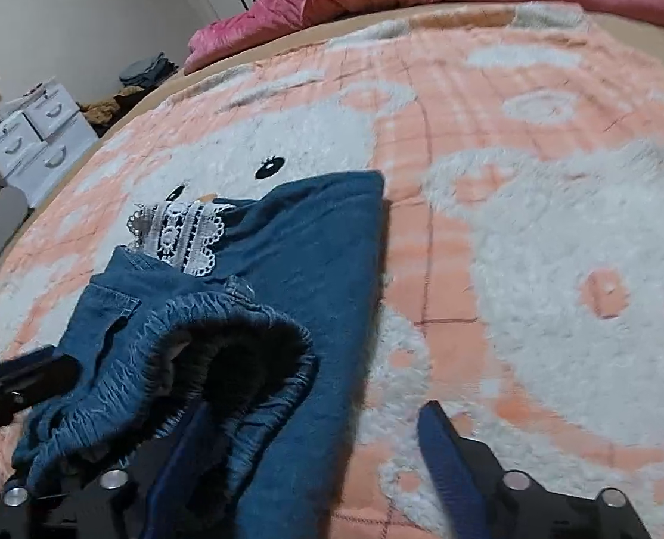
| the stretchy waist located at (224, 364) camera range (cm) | 12.7 |
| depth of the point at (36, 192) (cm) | 118.5 |
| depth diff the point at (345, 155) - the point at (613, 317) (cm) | 15.5 |
